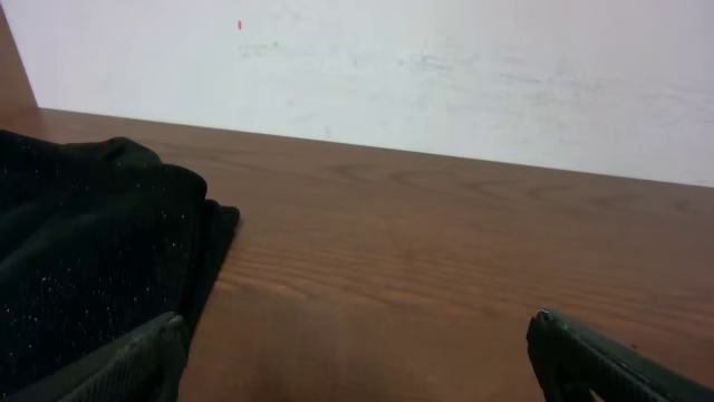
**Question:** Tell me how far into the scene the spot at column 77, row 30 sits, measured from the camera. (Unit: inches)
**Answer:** 21.2

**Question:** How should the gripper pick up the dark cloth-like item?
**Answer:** Pinch a raised fold gently.

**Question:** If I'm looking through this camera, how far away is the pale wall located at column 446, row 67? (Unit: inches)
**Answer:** 21.3

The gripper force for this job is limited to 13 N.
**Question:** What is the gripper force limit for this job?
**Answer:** 13 N

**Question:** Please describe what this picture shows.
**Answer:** The picture shows a dark piece of fabric at the left of a brown wooden surface, with a pale wall behind it and two dark gripper fingers at the lower edge.

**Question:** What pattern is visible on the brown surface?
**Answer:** The brown surface displays a wood-grain pattern.

